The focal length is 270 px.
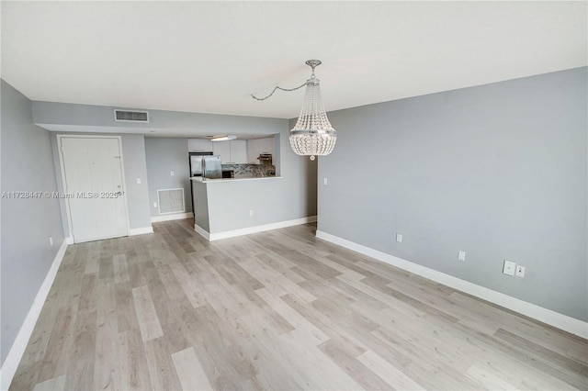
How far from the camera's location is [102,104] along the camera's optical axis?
11.8ft

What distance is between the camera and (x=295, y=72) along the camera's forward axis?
2328 mm

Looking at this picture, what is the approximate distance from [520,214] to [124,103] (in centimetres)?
478

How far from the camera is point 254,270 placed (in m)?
3.68

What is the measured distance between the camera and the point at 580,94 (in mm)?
2195

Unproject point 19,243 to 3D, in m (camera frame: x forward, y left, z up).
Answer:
(2.37, 2.44, -0.43)

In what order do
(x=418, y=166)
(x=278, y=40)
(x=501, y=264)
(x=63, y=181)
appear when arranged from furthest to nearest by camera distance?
(x=63, y=181), (x=418, y=166), (x=501, y=264), (x=278, y=40)

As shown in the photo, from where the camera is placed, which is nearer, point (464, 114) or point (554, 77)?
point (554, 77)

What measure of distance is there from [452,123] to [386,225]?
1.58m

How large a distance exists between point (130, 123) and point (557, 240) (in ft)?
17.1

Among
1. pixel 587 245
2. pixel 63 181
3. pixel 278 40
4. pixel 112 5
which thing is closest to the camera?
pixel 112 5

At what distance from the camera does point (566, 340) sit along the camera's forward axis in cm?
229

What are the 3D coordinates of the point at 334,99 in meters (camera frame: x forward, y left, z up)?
(3.57, -0.55, 1.28)

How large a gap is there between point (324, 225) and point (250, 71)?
3.30 metres

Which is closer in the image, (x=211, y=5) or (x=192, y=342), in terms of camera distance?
(x=211, y=5)

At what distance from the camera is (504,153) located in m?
2.67

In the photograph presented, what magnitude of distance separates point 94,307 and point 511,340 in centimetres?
398

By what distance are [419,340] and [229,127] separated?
166 inches

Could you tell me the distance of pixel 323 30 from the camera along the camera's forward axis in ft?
5.11

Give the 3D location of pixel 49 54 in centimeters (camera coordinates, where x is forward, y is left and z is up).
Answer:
(188, 172, 99)

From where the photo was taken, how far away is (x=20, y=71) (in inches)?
86.2

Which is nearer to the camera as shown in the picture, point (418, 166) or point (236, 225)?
point (418, 166)

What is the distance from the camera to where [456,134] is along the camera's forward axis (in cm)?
302
